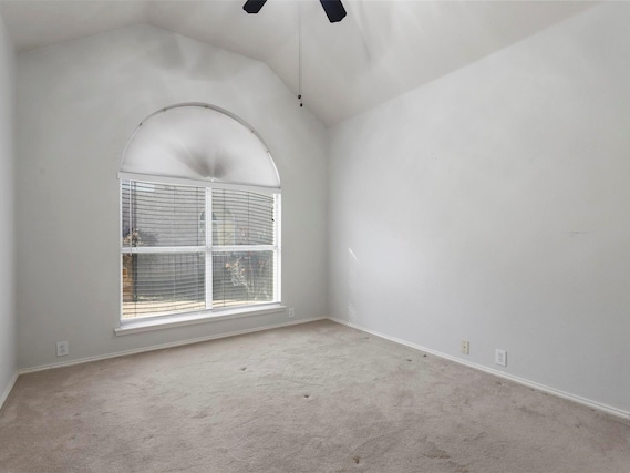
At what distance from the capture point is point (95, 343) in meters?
3.21

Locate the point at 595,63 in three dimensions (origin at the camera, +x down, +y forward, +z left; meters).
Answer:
(-1.18, 2.37, -1.91)

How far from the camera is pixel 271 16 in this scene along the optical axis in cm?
339

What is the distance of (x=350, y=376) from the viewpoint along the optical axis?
289 centimetres

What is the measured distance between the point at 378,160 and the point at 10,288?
12.0ft

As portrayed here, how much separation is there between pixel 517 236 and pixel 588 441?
1.43m

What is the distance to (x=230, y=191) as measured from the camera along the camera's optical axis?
4106mm

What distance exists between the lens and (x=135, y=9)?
311 centimetres

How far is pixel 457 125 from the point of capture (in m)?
3.23

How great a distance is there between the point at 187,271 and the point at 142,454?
7.16 feet

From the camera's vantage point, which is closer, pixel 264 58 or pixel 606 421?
pixel 606 421

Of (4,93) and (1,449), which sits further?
(4,93)

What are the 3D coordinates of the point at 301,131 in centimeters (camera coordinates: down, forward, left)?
(-140, 460, 18)

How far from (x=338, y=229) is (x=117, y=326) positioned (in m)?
2.76

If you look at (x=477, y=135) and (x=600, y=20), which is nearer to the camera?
(x=600, y=20)

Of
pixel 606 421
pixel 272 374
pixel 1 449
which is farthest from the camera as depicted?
pixel 272 374

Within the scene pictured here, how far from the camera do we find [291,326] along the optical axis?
4392mm

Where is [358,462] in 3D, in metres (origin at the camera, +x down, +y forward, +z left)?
(1.18, 1.80, -0.22)

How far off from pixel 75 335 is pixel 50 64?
2.40 metres

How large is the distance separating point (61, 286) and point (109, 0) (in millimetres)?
2449

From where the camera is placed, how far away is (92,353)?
10.5 ft

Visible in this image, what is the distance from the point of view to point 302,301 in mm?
4596

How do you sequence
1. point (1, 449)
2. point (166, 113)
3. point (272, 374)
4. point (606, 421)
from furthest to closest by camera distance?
point (166, 113) → point (272, 374) → point (606, 421) → point (1, 449)
